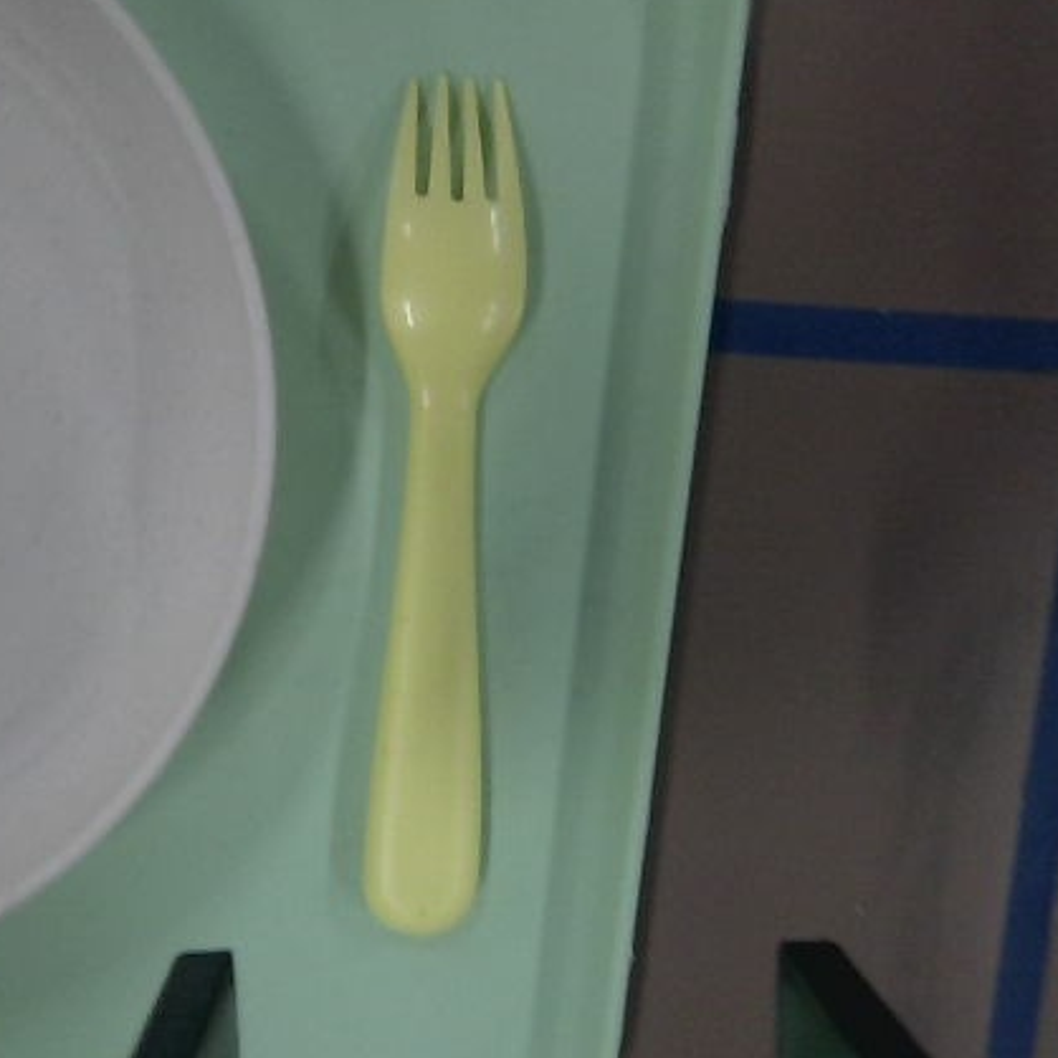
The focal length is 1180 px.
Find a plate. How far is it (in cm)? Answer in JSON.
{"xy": [13, 401], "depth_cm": 24.5}
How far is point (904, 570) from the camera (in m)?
0.253
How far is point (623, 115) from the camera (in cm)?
24.1
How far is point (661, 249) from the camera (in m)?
0.242
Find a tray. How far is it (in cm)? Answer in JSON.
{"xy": [456, 1054], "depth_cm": 26.3}
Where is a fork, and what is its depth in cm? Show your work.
Position in the image: (451, 236)
Opposite edges: (421, 935), (463, 83)
Apparent span = √((463 - 421)² + (935 - 83)²) = 853 px
Actual span ≈ 17.4 cm
Depth = focal length · actual span / apparent span = 1180 · 17.4 / 853 = 24.1 cm
